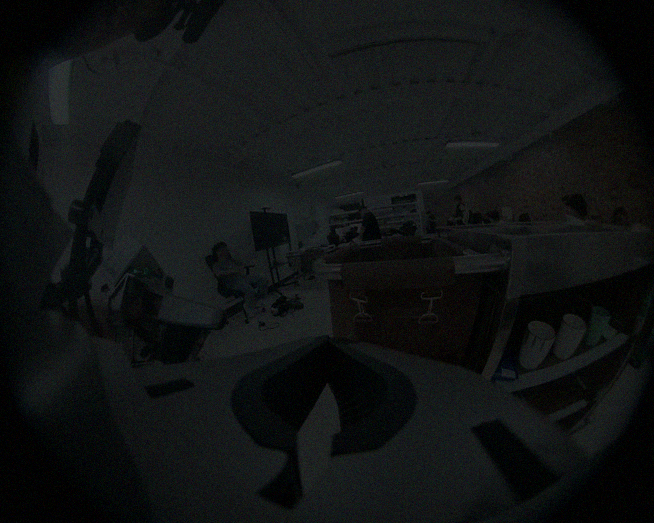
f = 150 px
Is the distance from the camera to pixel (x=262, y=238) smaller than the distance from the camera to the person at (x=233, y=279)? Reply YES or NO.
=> NO.
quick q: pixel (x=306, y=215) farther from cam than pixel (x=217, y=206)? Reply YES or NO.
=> YES.
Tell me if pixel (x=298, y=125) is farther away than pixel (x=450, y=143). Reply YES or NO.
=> NO.
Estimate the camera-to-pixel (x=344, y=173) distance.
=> Around 4.5 metres.
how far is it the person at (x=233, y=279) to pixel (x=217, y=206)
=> Around 1.5 metres.
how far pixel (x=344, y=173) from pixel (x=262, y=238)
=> Around 3.2 metres.
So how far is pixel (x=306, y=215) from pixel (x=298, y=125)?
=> Around 3.1 metres.
